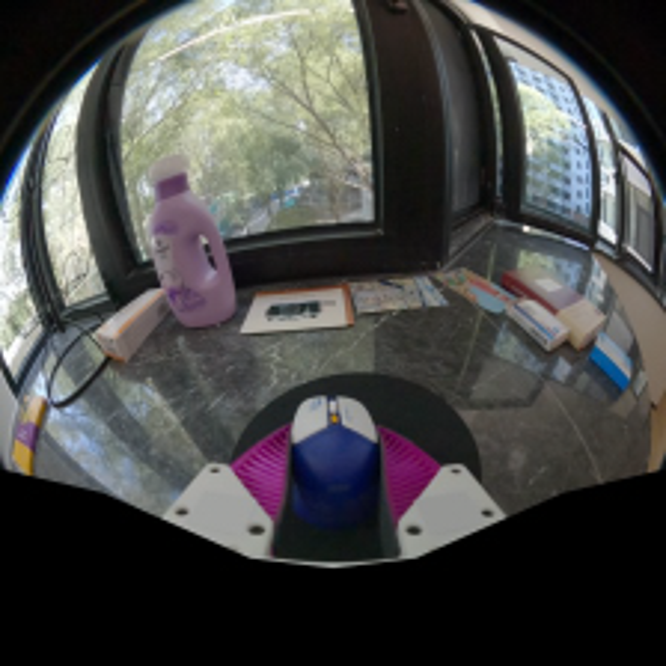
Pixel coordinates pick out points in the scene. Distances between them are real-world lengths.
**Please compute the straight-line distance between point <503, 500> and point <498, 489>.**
1.4 cm.

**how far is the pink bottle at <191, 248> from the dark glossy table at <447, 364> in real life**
36.7 cm.

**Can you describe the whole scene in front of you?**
I'm looking at a dark, marble-patterned surface beside large windows, with green trees outside. A blue and white computer mouse is right in front of me on a dark mat, between the magenta parts of my gripper. Further back are a purple bottle, some flat printed items and several small boxes.

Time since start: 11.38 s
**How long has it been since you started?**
It has been 11.38 seconds since I started.

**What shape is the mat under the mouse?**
Round and flat.

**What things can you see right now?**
I can see a computer mouse, a dark mat, a plastic bottle, several small boxes, some flat printed items, a dark cable and windows.

